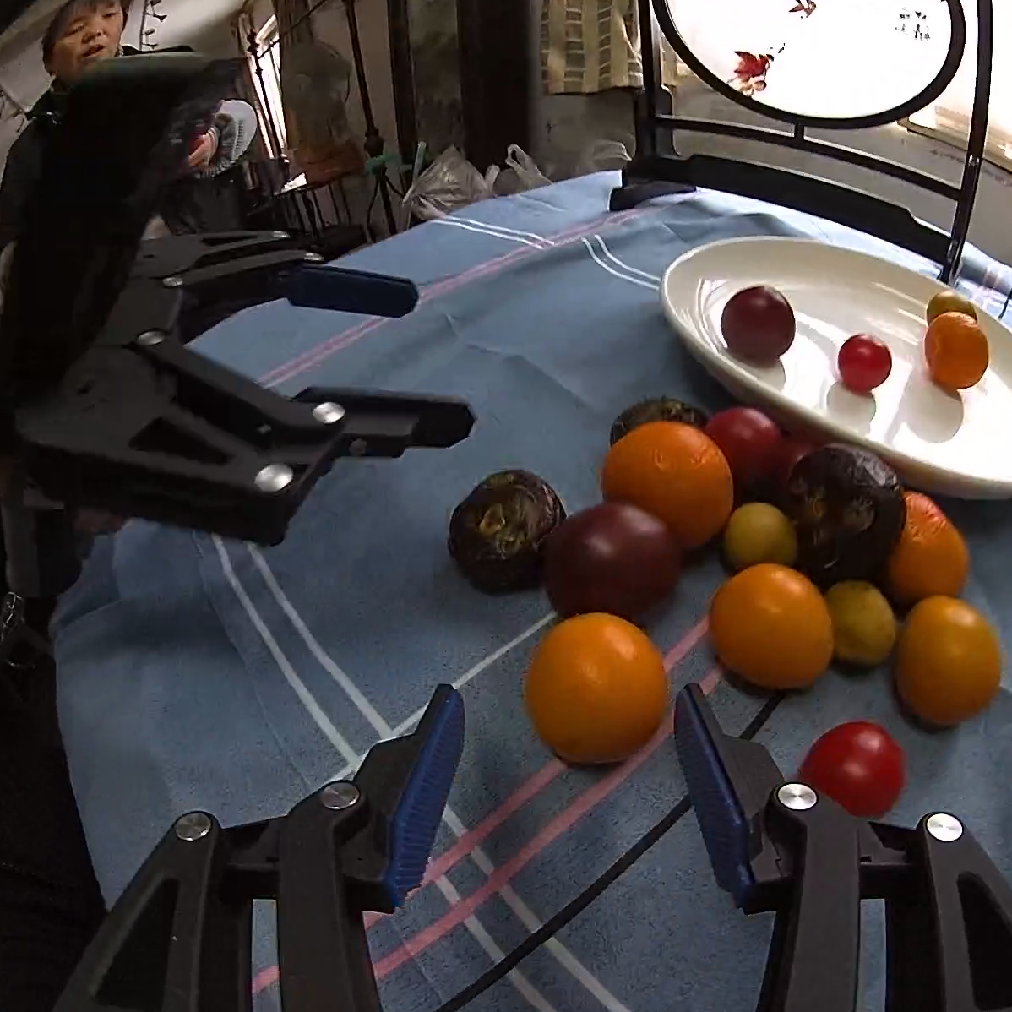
Q: Swinging the camera to the left, is the tomato near column 856, row 765 lost from view earlier or later than the middle of the current shot?
A: earlier
Q: In standard pixel coordinates, does the large orange near column 598, row 697 have a smaller x-coordinate than the tomato near column 856, row 765?
A: yes
Q: If a reach ended at the large orange near column 598, row 697 instead of the green-yellow fruit near column 861, row 613, which way must the arm go to fix it, right or left?
A: right
